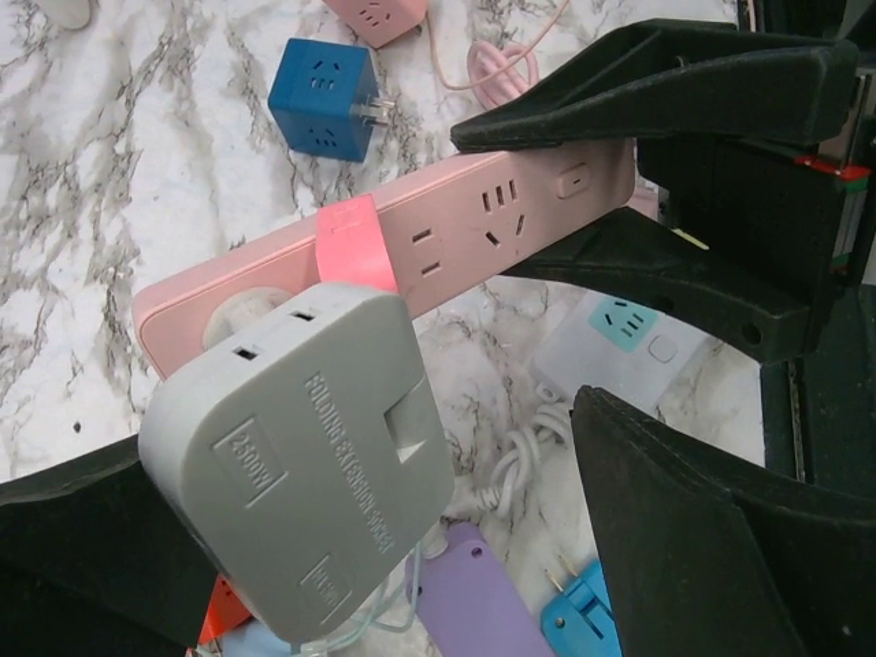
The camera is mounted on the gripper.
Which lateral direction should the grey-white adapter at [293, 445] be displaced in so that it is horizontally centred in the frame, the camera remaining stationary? right
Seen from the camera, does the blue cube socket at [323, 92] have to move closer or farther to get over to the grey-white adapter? closer
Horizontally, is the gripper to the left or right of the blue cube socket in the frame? right
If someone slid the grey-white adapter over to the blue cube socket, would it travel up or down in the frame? up
